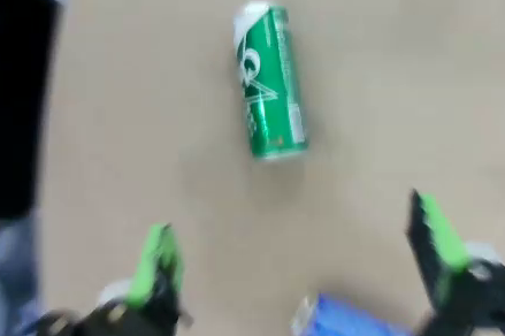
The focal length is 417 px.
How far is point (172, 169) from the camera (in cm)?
39.5
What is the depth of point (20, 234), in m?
1.12
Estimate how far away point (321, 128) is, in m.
0.39
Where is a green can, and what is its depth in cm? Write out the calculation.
Position in the image: (270, 80)
Opposite edges: (256, 1), (282, 158)
Span in pixels = sqrt((282 - 256)^2 + (158 - 1)^2) = 159 px
Physical span: about 13.6 cm
Distance = focal length * physical span / span in pixels = 417 * 13.6 / 159 = 35.7 cm
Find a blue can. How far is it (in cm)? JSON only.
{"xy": [345, 331], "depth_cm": 33.5}
